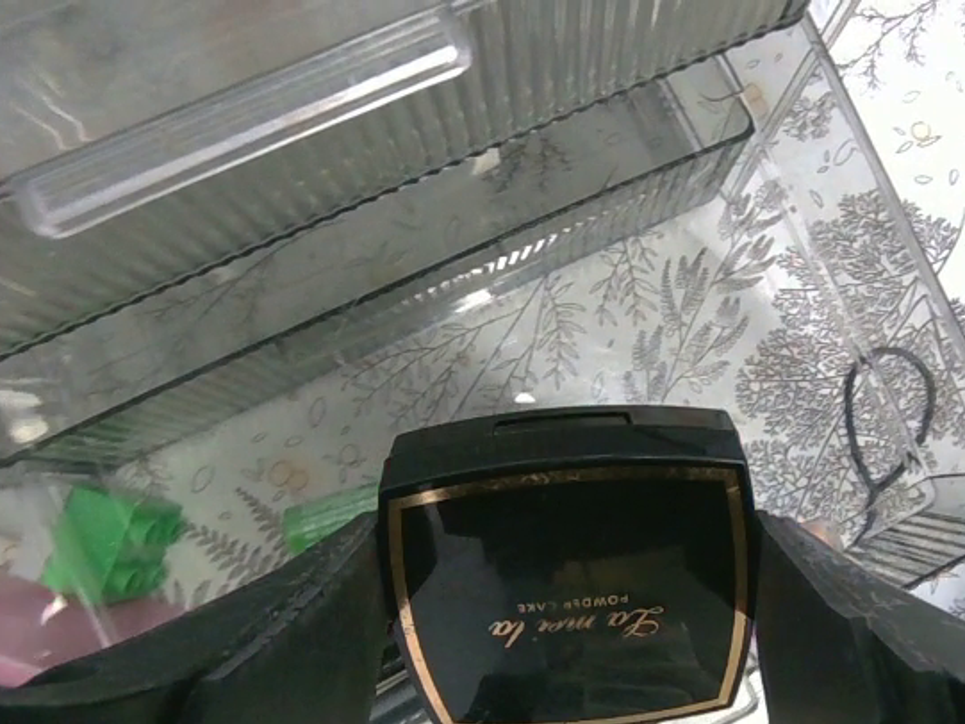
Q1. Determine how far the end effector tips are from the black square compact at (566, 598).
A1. around 0.018m

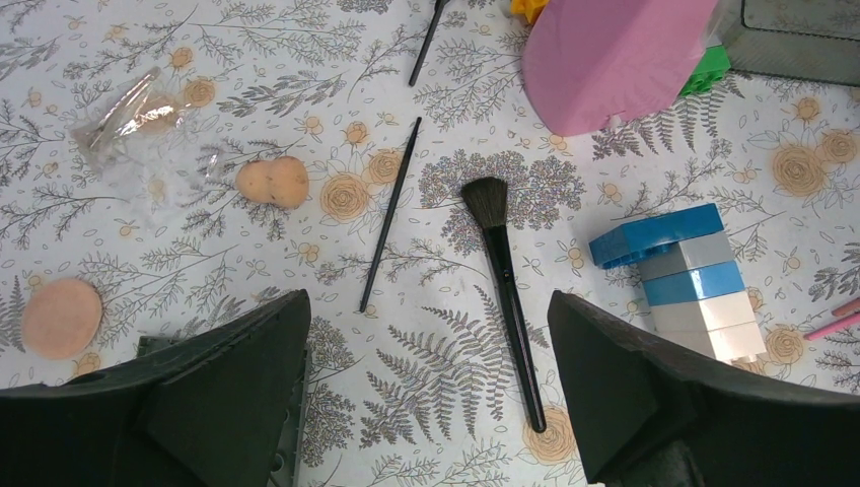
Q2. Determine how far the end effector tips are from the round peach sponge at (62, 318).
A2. around 0.338m

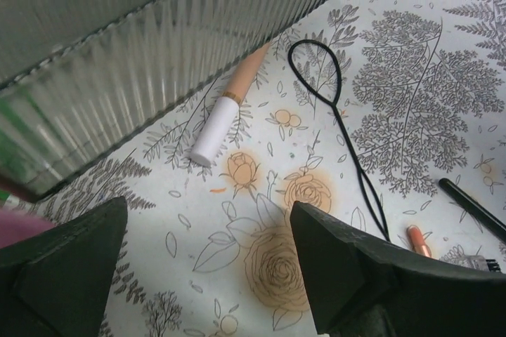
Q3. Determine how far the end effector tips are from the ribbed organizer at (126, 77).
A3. around 0.084m

